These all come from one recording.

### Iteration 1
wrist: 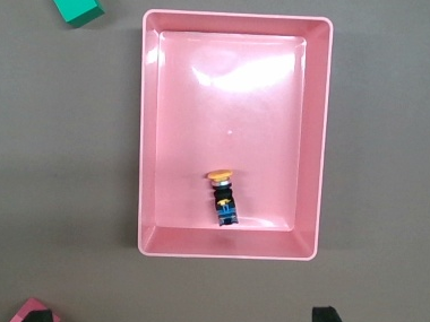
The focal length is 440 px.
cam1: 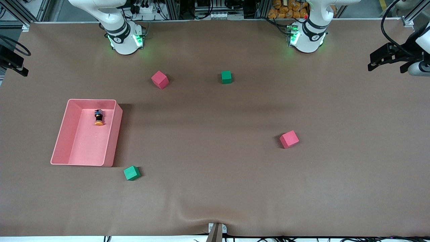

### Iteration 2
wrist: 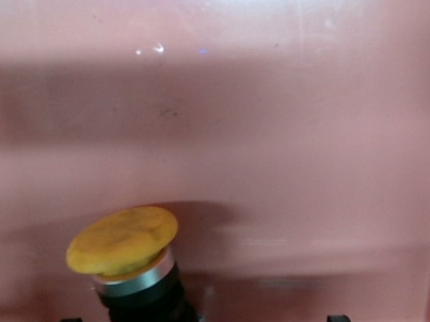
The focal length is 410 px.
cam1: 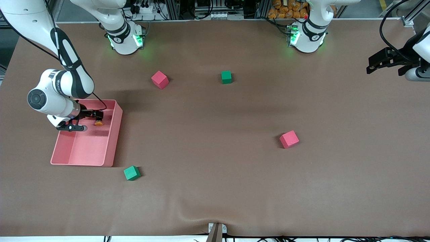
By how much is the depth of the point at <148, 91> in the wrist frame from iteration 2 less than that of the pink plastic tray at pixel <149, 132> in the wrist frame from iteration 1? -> 47.8 cm
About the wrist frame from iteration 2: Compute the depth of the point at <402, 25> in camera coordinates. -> approx. 13.7 cm
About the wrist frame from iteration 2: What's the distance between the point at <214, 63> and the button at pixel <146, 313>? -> approx. 8.9 cm
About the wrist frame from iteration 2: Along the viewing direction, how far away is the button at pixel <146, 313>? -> approx. 14.1 cm
